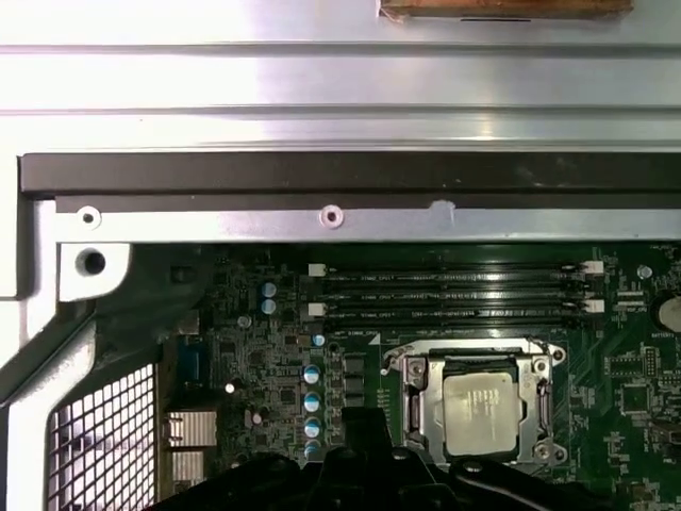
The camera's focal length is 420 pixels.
Input: Report the depth value at the socket at pixel column 410, row 395.
Output: 229 millimeters
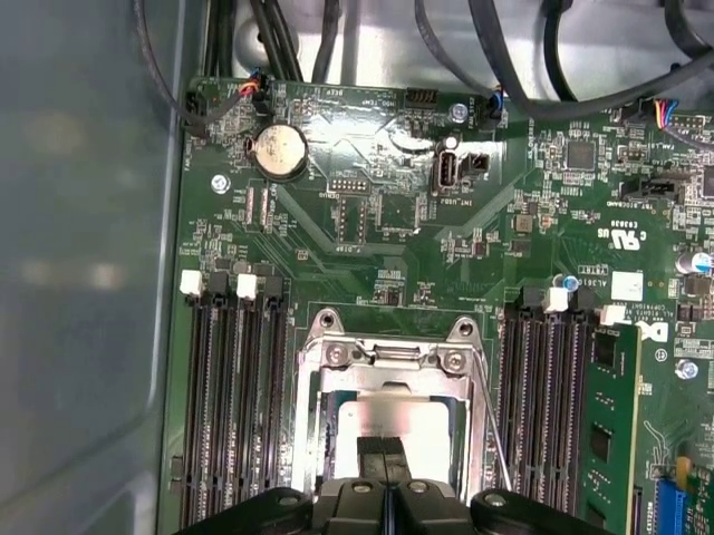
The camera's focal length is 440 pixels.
Input: Report the depth value at the cpu at pixel column 393, row 415.
Output: 169 millimeters
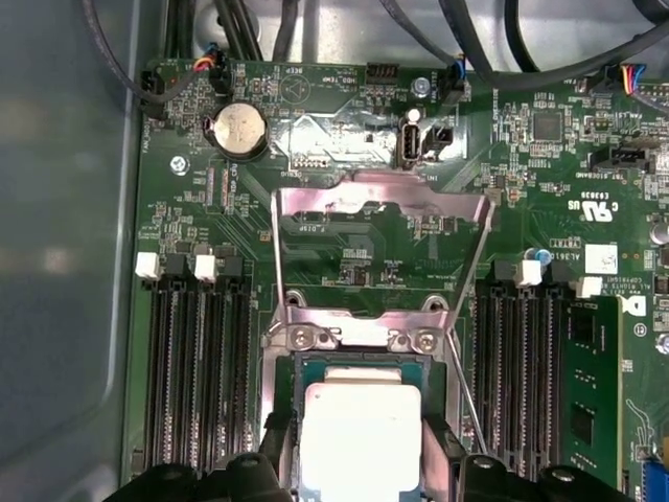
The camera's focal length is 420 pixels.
Input: Report the depth value at the coin battery at pixel column 238, row 130.
Output: 159 millimeters
